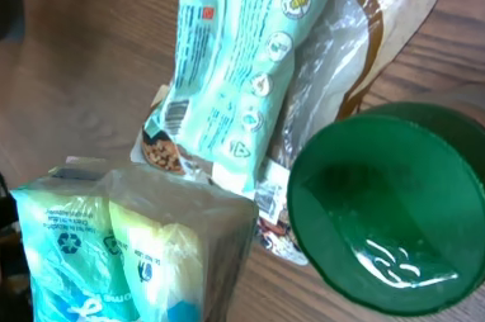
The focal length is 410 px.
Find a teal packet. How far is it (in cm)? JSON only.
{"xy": [248, 18], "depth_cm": 19.0}
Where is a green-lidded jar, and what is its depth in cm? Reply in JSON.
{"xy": [428, 179], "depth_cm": 11.1}
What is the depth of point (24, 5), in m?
0.508
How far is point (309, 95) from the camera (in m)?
0.202
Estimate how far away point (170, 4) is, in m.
0.299
